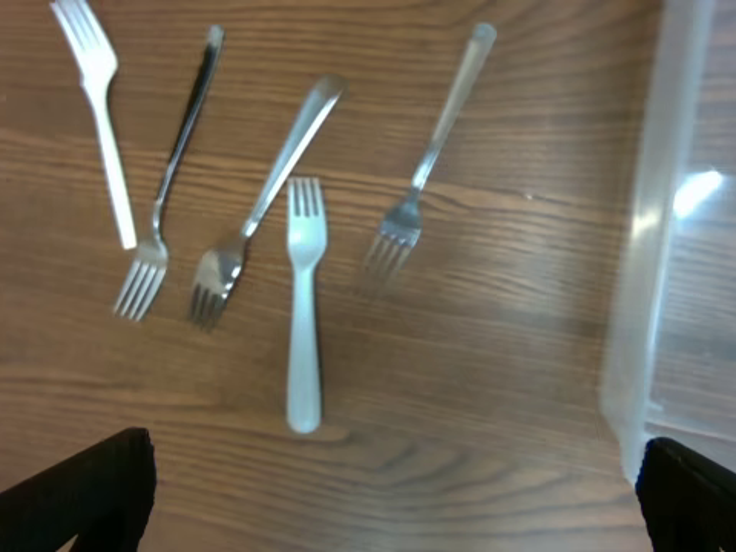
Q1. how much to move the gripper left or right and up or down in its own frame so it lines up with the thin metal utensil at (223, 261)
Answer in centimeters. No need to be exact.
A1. 11cm left / 6cm down.

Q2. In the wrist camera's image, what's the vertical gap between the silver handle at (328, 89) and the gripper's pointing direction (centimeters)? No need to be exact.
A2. 4cm up.

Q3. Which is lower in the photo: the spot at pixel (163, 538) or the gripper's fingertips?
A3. The spot at pixel (163, 538).

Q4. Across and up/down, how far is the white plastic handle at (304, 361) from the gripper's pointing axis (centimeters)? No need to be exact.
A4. 6cm left / 11cm down.

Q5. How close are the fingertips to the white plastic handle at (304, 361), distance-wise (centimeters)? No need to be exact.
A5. 23cm.

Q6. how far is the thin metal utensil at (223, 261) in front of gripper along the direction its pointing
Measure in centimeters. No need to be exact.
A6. 22cm.

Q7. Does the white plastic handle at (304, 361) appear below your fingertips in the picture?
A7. No.

